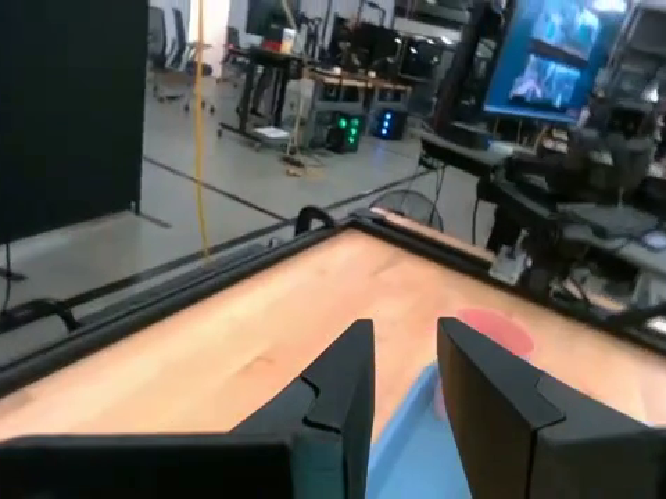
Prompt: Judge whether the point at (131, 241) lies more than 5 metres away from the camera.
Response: No.

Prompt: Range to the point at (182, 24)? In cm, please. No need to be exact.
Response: 533 centimetres.

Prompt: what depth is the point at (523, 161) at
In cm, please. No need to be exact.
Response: 88 centimetres.

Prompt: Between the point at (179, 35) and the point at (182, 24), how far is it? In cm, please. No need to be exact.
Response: 13 centimetres.

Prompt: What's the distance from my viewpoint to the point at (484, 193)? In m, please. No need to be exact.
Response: 0.95 metres.

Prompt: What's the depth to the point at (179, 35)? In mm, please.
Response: 5374 millimetres.

